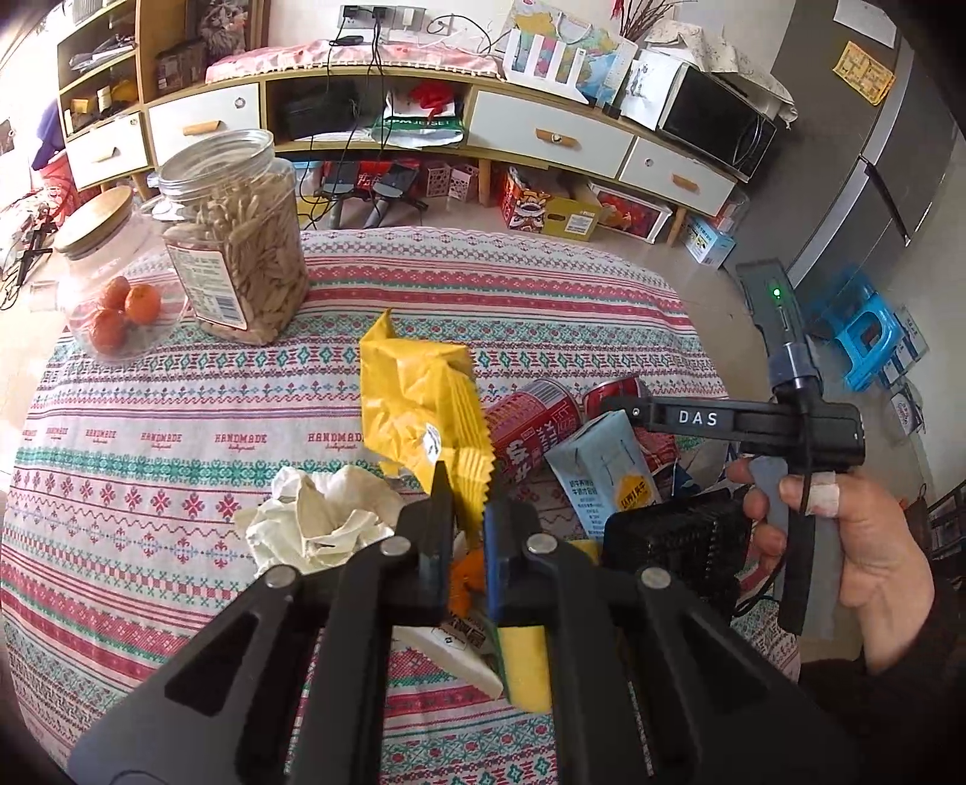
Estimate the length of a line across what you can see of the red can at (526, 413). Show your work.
Physical span ~ 4.2 cm
Edges: (515, 391), (546, 451)
Span in pixels = sqrt((546 - 515)**2 + (451 - 391)**2) = 68 px
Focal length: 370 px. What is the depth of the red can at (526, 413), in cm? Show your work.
Depth = focal length * physical span / span in pixels = 370 * 4.2 / 68 = 22.9 cm
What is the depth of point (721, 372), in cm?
87.4
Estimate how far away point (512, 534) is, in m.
0.080
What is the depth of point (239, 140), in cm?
17.7
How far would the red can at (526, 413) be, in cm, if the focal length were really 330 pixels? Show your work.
Depth = focal length * physical span / span in pixels = 330 * 4.2 / 68 = 20.4 cm
